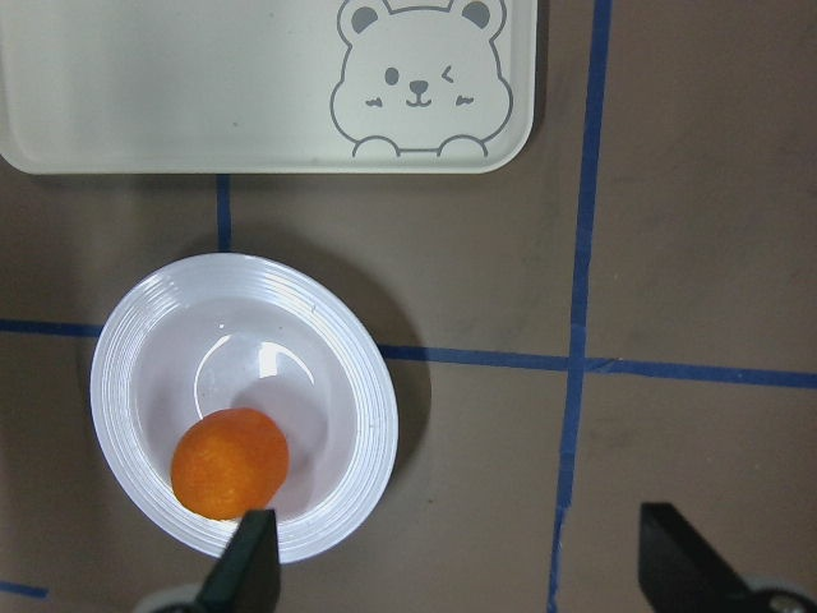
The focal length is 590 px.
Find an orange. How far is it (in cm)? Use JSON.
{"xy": [231, 459], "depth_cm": 36.2}
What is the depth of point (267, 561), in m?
0.136
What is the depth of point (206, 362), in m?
0.428
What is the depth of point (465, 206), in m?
0.383
